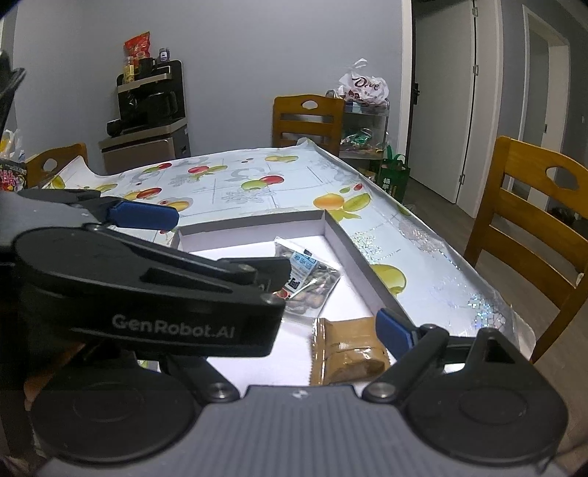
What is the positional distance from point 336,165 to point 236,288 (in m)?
0.536

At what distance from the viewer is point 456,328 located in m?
0.212

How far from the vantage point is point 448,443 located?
35mm

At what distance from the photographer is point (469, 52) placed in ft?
5.070

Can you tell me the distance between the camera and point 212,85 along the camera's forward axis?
50.64 inches

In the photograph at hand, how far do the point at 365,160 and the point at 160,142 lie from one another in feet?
3.633

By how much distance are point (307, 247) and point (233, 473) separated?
31.2 centimetres

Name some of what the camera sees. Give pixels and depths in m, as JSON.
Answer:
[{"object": "nut packet", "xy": [312, 279], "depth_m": 0.270}, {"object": "white Dove bag", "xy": [362, 88], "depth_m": 1.216}, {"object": "box", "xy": [352, 253], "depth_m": 0.285}, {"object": "brown snack", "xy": [345, 350], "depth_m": 0.182}, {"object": "black appliance", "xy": [147, 99], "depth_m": 1.122}]

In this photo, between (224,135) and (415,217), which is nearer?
(415,217)

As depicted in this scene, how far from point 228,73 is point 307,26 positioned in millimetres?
523

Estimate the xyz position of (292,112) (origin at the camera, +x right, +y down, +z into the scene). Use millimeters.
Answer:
(-38, -728, 1390)

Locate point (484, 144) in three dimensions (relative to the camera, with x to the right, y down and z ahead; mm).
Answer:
(1538, -832, 1784)

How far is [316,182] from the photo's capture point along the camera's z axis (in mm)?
534

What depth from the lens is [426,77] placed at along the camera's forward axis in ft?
6.921

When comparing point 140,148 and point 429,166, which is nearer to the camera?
point 140,148

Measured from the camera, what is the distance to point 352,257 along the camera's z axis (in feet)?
0.933

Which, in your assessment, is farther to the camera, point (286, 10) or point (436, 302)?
point (286, 10)

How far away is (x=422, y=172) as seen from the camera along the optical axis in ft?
8.589
